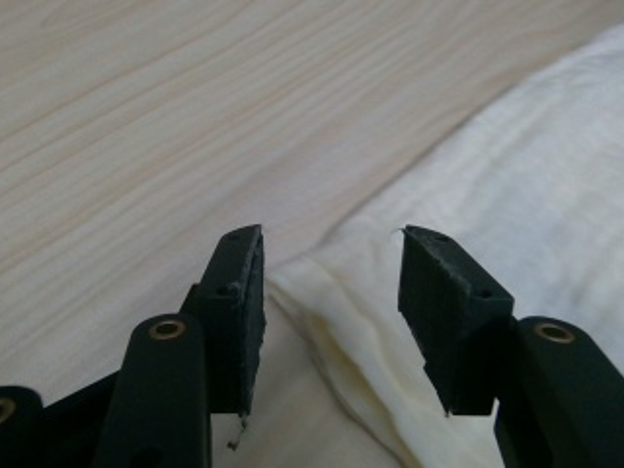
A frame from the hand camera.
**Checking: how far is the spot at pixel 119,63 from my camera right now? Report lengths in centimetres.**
18.8 centimetres.

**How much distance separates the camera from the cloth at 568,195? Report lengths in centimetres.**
17.6 centimetres.

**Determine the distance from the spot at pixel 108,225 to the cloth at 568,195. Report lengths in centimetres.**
18.3 centimetres.

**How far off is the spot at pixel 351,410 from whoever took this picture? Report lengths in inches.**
5.3 inches.

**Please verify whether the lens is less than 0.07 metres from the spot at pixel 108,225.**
No.

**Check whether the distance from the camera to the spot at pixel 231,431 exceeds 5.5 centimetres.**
Yes.

